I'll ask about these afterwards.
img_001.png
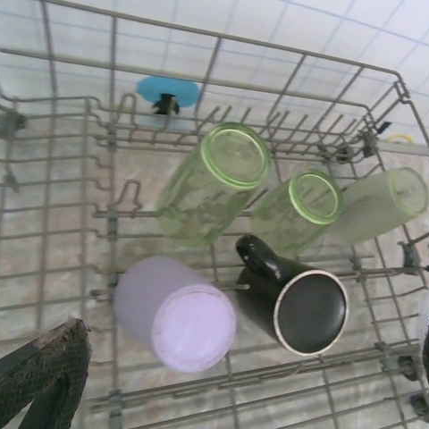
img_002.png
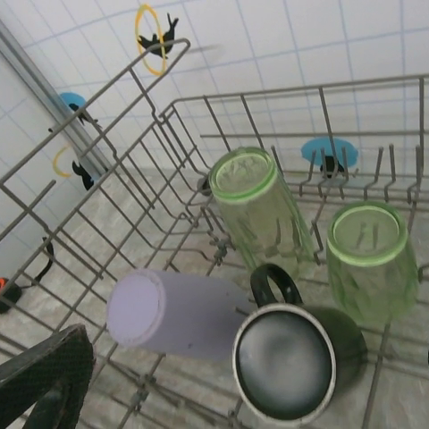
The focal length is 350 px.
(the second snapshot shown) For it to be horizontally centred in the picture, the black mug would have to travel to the left.
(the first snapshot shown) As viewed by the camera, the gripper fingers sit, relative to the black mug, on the left.
